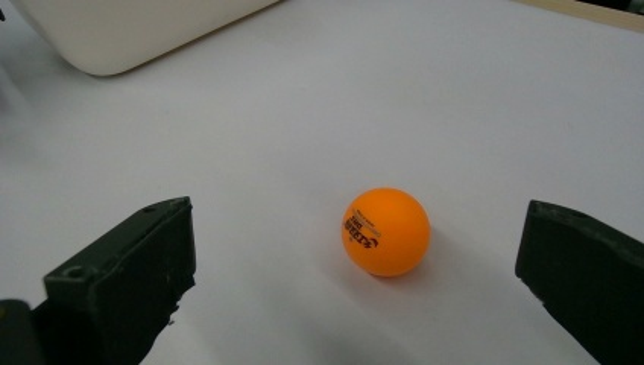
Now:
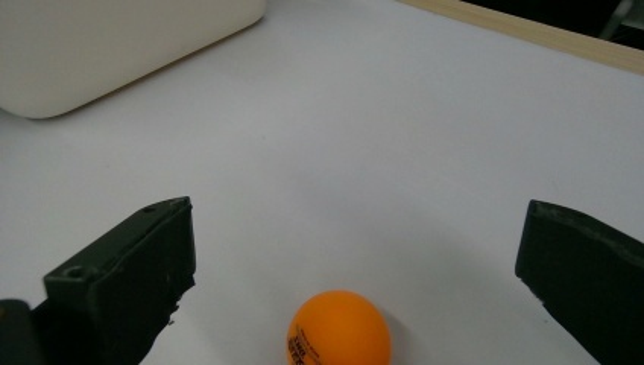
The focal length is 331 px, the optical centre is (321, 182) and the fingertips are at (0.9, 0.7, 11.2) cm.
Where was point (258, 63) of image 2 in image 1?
[297, 29]
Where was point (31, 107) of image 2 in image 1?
[95, 66]
